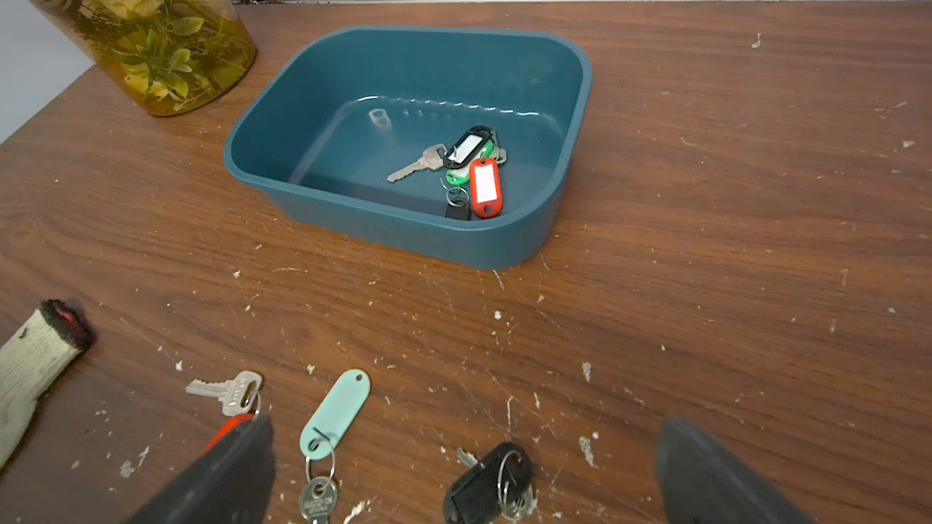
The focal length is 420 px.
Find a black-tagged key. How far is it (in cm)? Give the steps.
Position in the image: (483, 492)
Opposite edges: (445, 522), (532, 464)
Size in the image = sqrt((532 - 445)^2 + (522 - 464)^2) = 105 px
True size ≈ 5.0 cm
Distance from the camera = focal length * true size / size in the image = 420 * 5.0 / 105 = 20.0 cm
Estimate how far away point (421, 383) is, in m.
0.250
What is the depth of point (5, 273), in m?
0.401
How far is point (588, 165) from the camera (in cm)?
31.8
